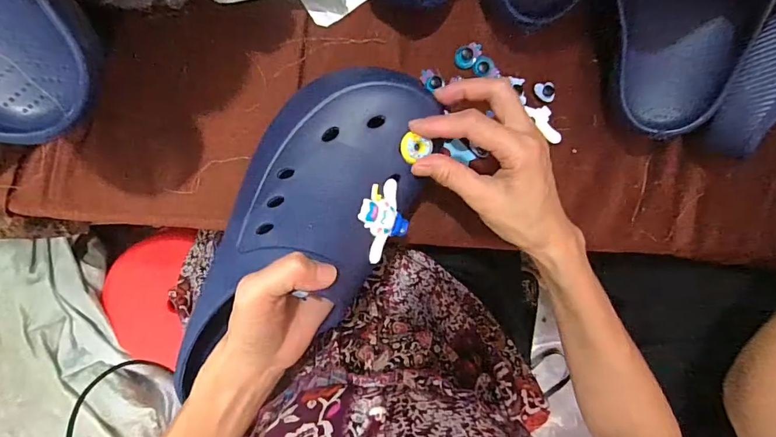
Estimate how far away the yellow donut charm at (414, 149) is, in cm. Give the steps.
Edge pixels: (399, 147), (433, 147)
Actual size ≈ 2.4 cm
Apparent size = 433 - 399 = 34 px
Focal length ≈ 420 px
Depth = focal length × actual size / apparent size = 420 × 2.4 / 34 = 29.6 cm
